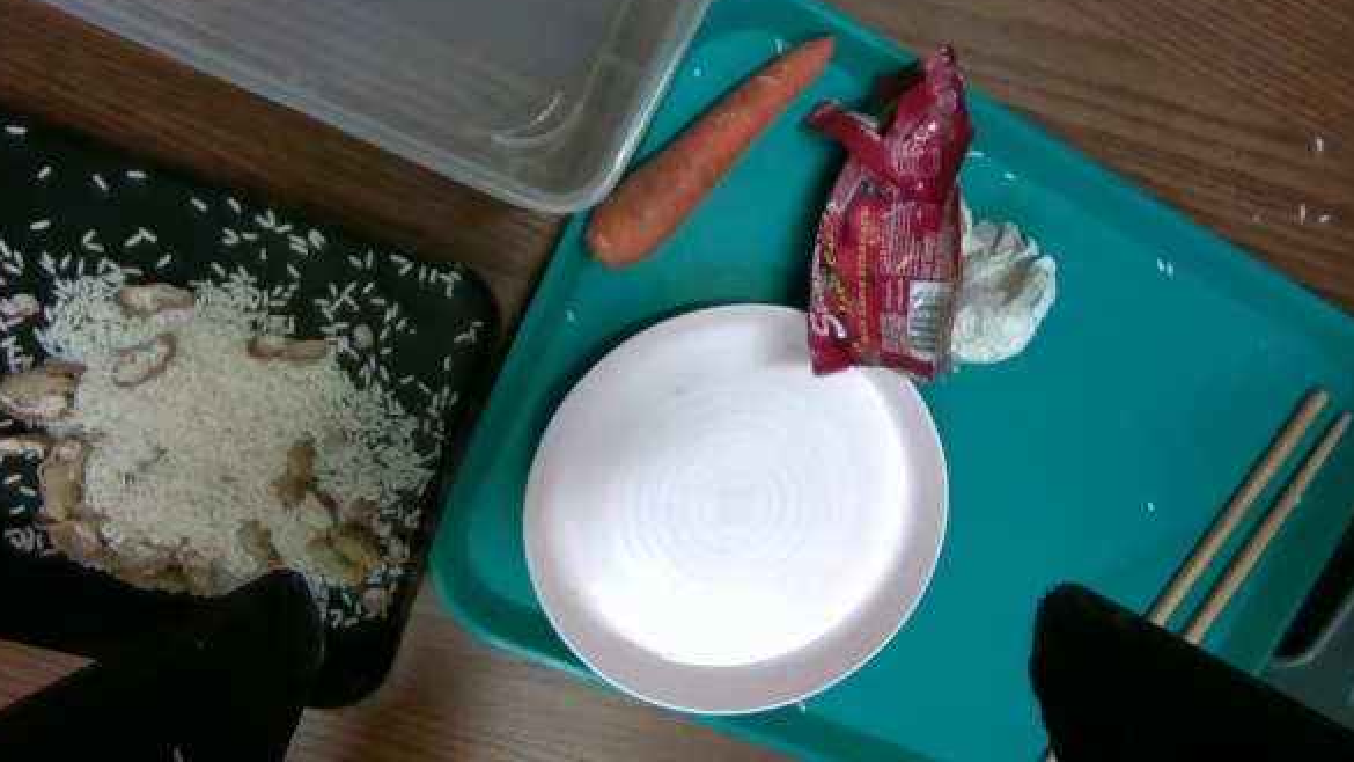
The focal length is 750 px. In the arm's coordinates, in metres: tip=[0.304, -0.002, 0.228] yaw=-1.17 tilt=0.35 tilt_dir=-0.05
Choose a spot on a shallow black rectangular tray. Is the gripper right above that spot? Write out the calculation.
Shallow black rectangular tray: pixel (429, 401)
Spot straight below the gripper: (590, 346)
Offset right in the picture ≈ -0.068 m
Offset up in the picture ≈ -0.022 m
Picture right, in the arm's axes = (cos(yaw), sin(yaw)) = (cos(-1.17), sin(-1.17)) = (0.390, -0.921)
Picture up, in the arm's axes = (-sin(yaw), cos(yaw)) = (0.921, 0.390)
Move = offset right * picture right + offset up * picture up = -0.068 * (0.390, -0.921) + (-0.022) * (0.921, 0.390) = (-0.047, 0.054) m
Target = tip + move = (0.304, -0.002) + (-0.047, 0.054) = (0.257, 0.052) m
Length of the move = sqrt((-0.047)^2 + 0.054^2) = 0.072 m
Lined up (within 0.02 m)? 0.072 >= 0.02, so no
